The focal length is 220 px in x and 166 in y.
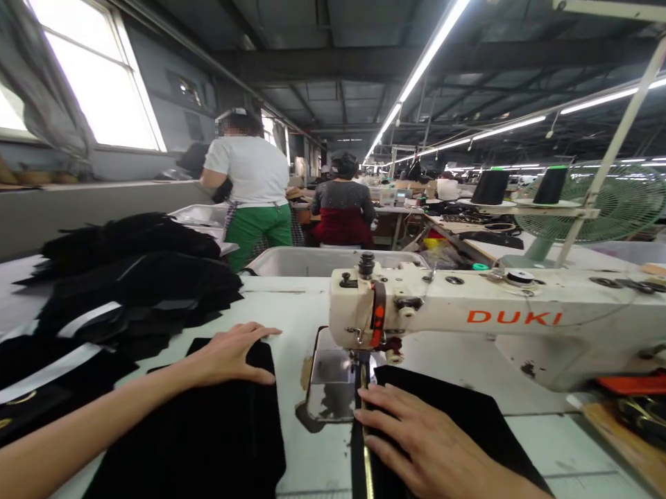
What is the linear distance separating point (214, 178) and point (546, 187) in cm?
122.4

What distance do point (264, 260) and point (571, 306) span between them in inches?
39.31

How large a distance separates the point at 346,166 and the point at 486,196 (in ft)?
3.666

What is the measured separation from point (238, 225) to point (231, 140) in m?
0.522

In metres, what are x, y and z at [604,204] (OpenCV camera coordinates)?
(0.758, -0.168, 0.523)

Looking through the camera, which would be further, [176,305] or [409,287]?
[176,305]

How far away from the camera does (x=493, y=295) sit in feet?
0.732

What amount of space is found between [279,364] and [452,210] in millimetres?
1931

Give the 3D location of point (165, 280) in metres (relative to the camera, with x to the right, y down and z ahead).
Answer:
(-0.345, 0.086, 0.497)

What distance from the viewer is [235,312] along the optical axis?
49.4 cm

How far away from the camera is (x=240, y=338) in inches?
13.40

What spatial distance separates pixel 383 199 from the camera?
1.900 meters

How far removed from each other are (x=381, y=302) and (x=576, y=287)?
25.9cm

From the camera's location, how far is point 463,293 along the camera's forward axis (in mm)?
229

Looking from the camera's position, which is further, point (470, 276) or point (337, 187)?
point (337, 187)

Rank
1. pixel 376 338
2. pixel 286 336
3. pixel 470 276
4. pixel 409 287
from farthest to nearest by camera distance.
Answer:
pixel 286 336 → pixel 470 276 → pixel 409 287 → pixel 376 338

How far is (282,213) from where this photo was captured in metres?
1.285

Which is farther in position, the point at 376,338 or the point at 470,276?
the point at 470,276

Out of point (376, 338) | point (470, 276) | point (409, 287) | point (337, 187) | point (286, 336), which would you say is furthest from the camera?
point (337, 187)

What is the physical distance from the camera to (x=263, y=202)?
3.888ft

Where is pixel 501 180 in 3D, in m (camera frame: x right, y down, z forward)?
(0.386, -0.210, 0.454)

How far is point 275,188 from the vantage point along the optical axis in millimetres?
1174

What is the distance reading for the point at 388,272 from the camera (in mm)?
270
